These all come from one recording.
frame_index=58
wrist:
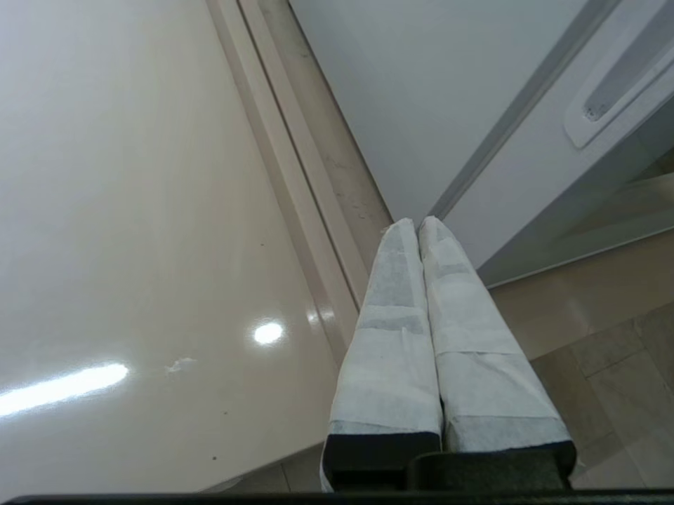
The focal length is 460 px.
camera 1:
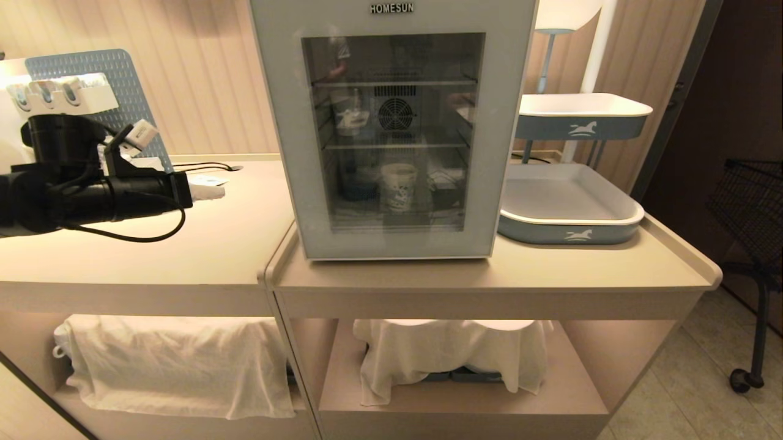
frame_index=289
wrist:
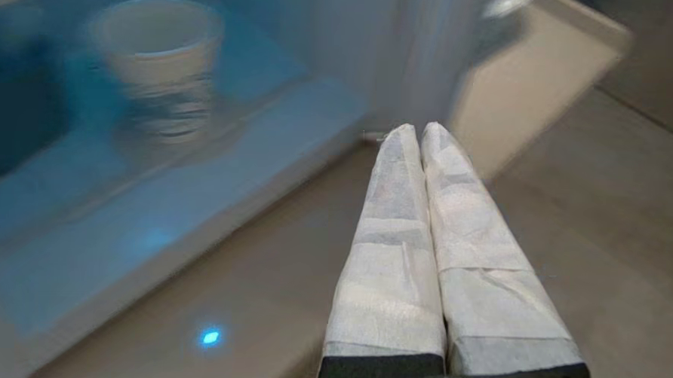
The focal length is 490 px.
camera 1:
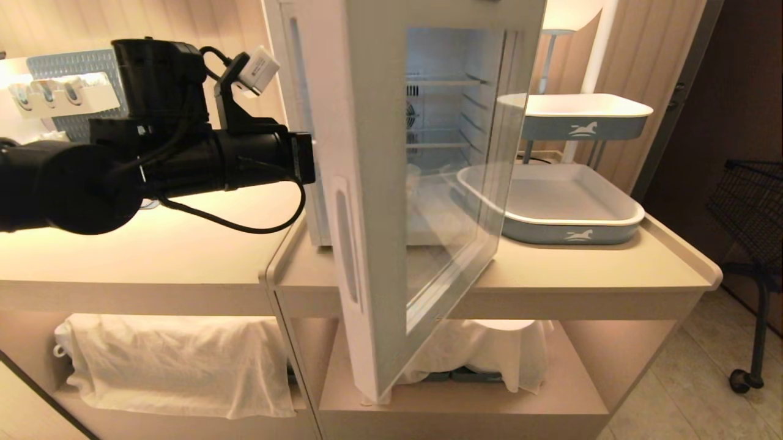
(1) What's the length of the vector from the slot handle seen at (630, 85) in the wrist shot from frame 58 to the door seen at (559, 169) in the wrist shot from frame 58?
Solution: It's about 45 millimetres.
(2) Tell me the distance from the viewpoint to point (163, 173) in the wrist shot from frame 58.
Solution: I'd estimate 348 millimetres.
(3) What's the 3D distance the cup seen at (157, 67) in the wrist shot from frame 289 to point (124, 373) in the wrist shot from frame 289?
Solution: ~219 millimetres
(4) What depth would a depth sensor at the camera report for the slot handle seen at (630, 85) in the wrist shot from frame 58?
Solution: 167 millimetres or so.
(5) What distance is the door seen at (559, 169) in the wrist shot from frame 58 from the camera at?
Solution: I'd say 202 millimetres.
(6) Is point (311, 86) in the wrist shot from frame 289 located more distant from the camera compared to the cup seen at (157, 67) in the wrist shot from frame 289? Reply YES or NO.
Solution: YES
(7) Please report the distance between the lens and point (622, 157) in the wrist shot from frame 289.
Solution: Roughly 1824 millimetres.
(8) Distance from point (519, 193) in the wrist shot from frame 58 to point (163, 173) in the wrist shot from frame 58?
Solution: approx 252 millimetres
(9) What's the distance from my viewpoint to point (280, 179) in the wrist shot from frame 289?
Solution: Maybe 430 millimetres.
